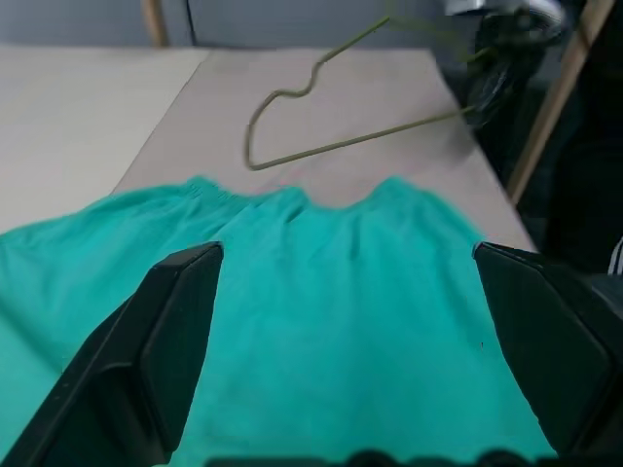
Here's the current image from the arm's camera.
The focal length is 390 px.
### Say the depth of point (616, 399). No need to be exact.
0.06 m.

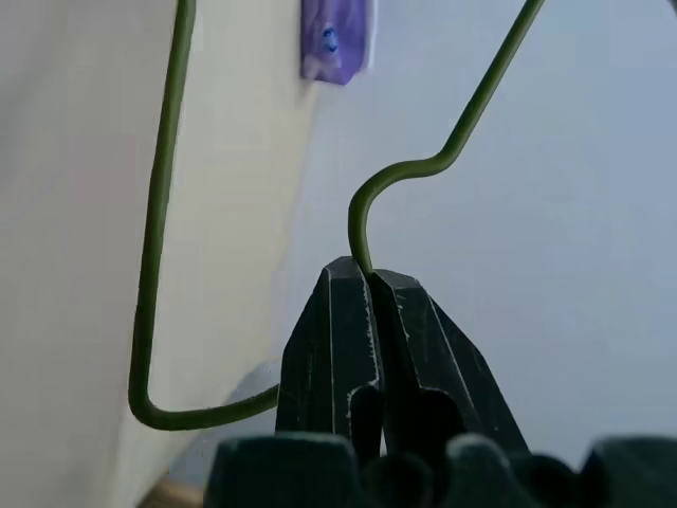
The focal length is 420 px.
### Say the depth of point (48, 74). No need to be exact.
0.19 m.

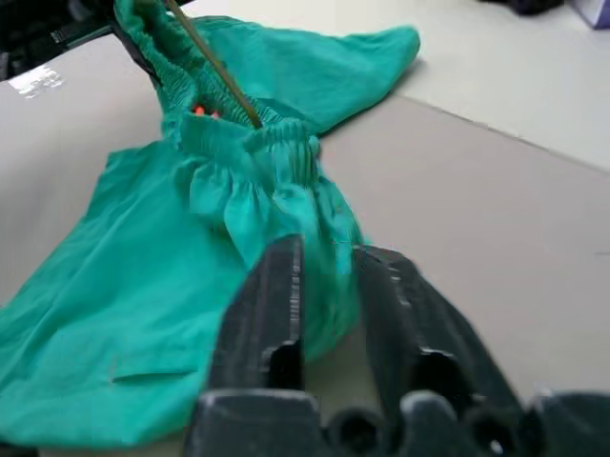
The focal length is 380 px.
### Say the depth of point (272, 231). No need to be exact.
0.13 m.

